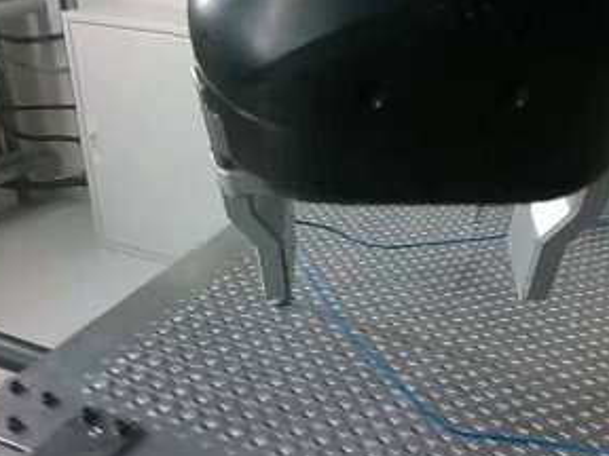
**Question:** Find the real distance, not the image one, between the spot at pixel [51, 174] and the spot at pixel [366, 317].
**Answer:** Approximately 199.0 cm.

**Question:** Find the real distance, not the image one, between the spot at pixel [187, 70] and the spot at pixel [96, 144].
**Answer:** Approximately 42.0 cm.

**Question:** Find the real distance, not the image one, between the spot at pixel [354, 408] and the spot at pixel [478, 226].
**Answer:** Approximately 35.8 cm.

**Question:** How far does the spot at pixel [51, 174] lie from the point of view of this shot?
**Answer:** Approximately 232.8 cm.

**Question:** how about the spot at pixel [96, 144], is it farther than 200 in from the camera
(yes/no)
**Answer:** No.

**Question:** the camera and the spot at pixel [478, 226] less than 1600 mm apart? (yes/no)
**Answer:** Yes.

